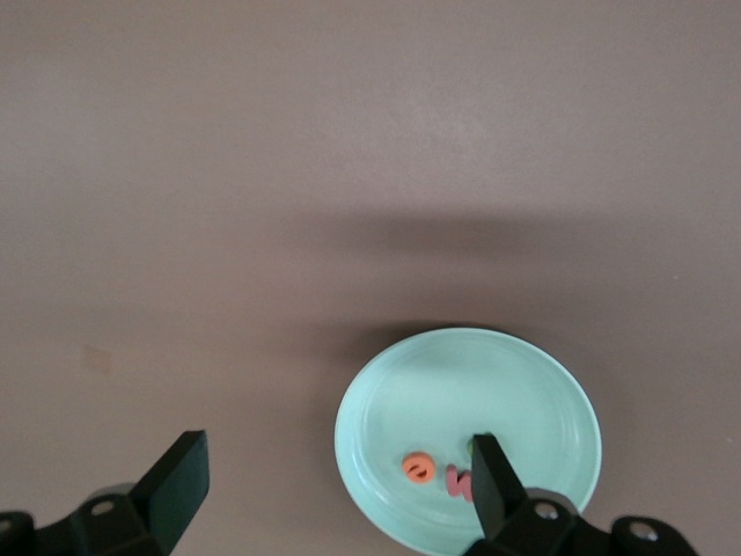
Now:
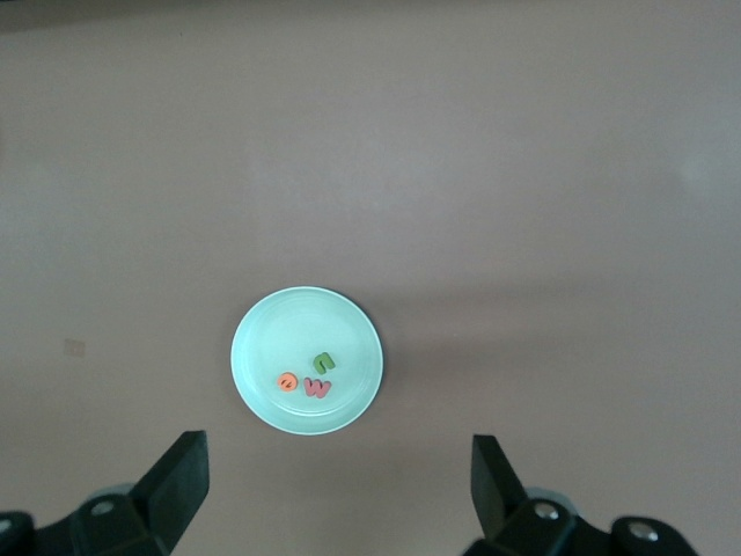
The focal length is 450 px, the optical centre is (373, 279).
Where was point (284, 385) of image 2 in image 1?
[413, 472]
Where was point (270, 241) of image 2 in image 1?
[424, 237]
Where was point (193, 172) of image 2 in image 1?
[304, 97]
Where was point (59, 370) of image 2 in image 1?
[75, 385]
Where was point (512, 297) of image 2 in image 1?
out of view
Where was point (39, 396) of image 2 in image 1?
[48, 416]
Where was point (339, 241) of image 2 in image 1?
[552, 253]
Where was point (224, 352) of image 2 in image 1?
[320, 403]
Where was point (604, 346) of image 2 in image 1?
out of view
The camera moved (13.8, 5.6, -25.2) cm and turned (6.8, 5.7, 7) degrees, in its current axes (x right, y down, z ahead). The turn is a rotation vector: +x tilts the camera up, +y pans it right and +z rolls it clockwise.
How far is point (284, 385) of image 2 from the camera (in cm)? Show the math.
Match in image 1: (413, 472)
Lens distortion: small
Corrected for the turn = (413, 472) rotated by (-6.8, -5.7, -7) degrees = (397, 533)
Shift in y = 533 − 385 = 148 px
Pixels from centre = 533 − 279 = 254 px
Depth = (focal length × move down − pixels from centre × move ahead) ÷ shift = (450 × 5.6 − 254 × (-25.2)) ÷ 148 = (2520 − (-6400.8)) ÷ 148 = 8920.8 ÷ 148 = 60.3 cm
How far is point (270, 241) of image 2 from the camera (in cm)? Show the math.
Match in image 1: (424, 237)
Lens distortion: small
Corrected for the turn = (424, 237) rotated by (-6.8, -5.7, -7) degrees = (377, 287)
Shift in x = 377 − 270 = 107 px
Pixels from centre = 377 − 373 = 4 px
Depth = (focal length × move right − pixels from centre × move ahead) ÷ shift = (450 × 13.8 − 4 × (-25.2)) ÷ 107 = (6210 − (-100.8)) ÷ 107 = 6310.8 ÷ 107 = 59.0 cm
